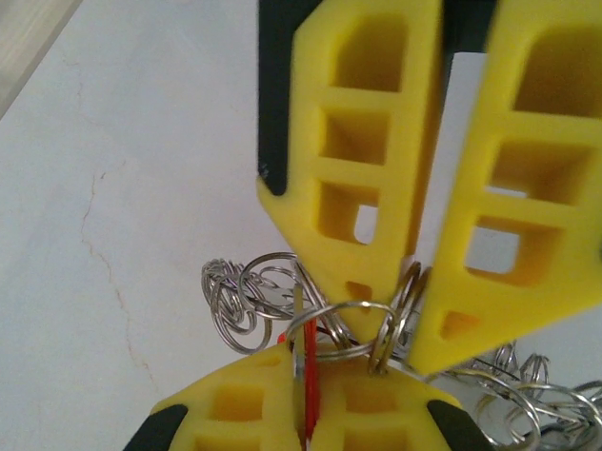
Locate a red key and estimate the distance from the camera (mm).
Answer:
[309, 410], 61 mm

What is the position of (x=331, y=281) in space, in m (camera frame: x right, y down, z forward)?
(0.005, 0.010, 0.065)

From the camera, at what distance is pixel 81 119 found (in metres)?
0.41

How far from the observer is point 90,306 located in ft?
0.93

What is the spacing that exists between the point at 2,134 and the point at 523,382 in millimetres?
567

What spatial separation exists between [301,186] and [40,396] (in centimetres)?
29.9

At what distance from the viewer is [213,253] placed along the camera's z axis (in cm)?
26.9

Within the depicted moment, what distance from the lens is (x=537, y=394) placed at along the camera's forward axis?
168mm

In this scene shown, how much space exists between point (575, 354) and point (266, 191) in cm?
18.8

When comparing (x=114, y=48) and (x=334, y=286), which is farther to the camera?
(x=114, y=48)

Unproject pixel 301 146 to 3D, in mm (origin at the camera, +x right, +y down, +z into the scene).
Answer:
(0, -13, 60)

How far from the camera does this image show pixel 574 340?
178 millimetres

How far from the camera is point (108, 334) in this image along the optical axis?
0.876 ft

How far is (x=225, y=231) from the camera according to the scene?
274 mm

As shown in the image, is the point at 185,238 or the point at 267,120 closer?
the point at 267,120

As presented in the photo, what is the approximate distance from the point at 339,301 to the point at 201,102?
1.080 feet

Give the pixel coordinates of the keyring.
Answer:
(345,305)

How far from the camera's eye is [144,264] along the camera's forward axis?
0.938 feet

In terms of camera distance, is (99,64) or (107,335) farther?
(99,64)
